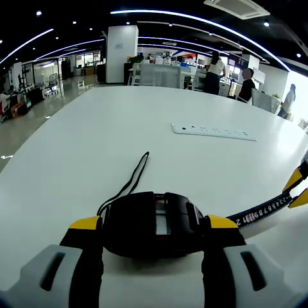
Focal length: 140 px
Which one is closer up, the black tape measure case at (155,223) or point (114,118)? black tape measure case at (155,223)
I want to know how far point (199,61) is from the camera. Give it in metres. 4.77
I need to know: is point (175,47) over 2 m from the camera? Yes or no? Yes
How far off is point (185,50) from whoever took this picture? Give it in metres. 4.90
